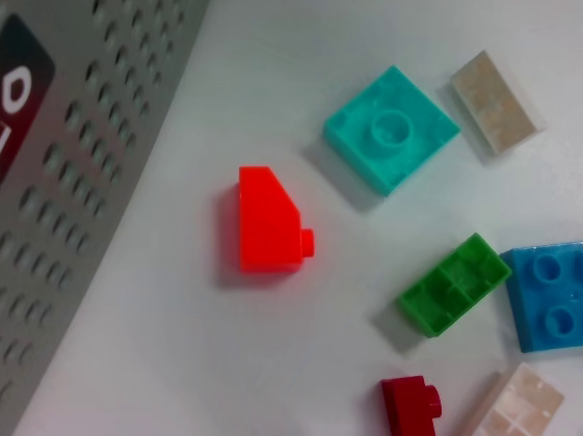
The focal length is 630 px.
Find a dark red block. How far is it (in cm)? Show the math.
Position in the image: (408, 406)
Opposite edges: (387, 410), (441, 403)
Size in the image = sqrt((441 - 387)^2 + (410 - 403)^2) = 54 px
Real size: about 1.5 cm
Depth = focal length * real size / size in the image = 630 * 1.5 / 54 = 17.5 cm
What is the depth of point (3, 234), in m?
0.12
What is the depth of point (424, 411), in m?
0.18
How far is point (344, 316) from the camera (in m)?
0.20
